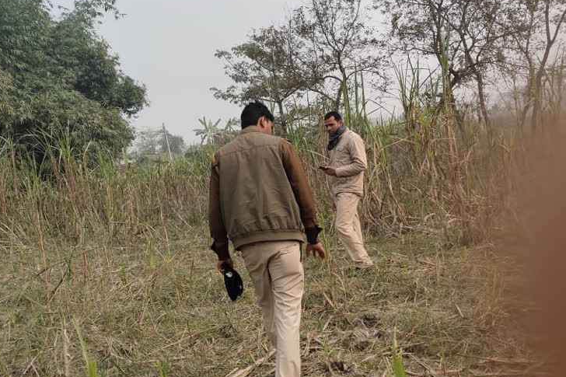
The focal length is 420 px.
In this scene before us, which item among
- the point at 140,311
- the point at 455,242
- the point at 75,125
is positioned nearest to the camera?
the point at 140,311

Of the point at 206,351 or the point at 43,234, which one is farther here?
the point at 43,234

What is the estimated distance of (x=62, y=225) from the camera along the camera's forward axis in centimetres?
594

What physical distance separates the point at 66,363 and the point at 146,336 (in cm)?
130

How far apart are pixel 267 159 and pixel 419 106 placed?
8.52 ft

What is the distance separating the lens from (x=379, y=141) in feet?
15.6

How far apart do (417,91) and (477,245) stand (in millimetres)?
1602

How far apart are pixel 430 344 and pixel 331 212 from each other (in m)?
3.47

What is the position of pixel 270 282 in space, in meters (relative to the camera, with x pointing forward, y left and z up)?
(2.19, 0.06, -0.49)

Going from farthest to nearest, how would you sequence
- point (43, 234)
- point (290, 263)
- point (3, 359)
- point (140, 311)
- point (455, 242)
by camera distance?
1. point (43, 234)
2. point (455, 242)
3. point (140, 311)
4. point (3, 359)
5. point (290, 263)

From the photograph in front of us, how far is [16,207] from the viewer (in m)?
5.02

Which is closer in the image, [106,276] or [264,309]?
[264,309]

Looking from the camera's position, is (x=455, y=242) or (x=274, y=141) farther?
(x=455, y=242)

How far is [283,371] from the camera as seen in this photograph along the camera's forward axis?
6.46 ft

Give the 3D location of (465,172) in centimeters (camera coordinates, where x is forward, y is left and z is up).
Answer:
(382, -167, 15)

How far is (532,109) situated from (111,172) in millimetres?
5894

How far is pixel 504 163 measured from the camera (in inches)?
67.8

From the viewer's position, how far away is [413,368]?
6.84 ft

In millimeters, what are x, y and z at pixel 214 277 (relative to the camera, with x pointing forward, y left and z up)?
(4101, 672, -873)

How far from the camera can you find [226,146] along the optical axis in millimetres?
2149

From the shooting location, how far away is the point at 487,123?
1.17 m

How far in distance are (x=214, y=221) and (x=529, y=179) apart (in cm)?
181

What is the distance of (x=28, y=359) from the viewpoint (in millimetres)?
2460
